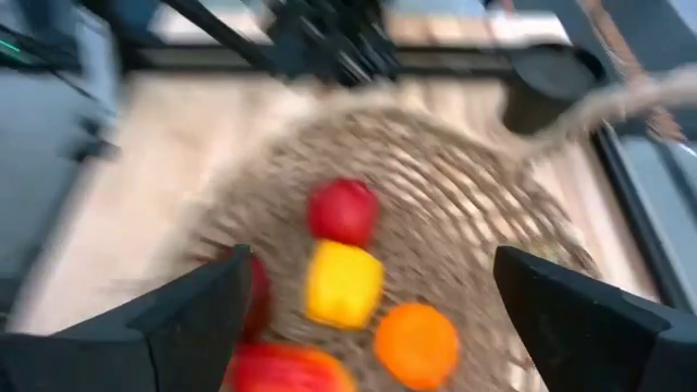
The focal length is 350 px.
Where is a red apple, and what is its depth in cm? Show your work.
Pixel: (342, 203)
Edges: (308, 201), (376, 218)
Span in pixels = sqrt((376 - 308)^2 + (218 - 201)^2) = 70 px
Real span: about 7.4 cm
Distance from the camera = focal length * real span / span in pixels = 350 * 7.4 / 70 = 37.0 cm
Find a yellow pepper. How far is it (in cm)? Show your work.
Pixel: (344, 276)
Edges: (334, 325), (353, 246)
Span in pixels = sqrt((353 - 334)^2 + (325 - 246)^2) = 81 px
Real span: about 7.7 cm
Distance from the camera = focal length * real span / span in pixels = 350 * 7.7 / 81 = 33.3 cm
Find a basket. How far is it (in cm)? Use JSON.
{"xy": [465, 205], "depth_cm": 34.1}
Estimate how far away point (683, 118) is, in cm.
168.8
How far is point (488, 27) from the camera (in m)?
0.65
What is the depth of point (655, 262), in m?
0.41
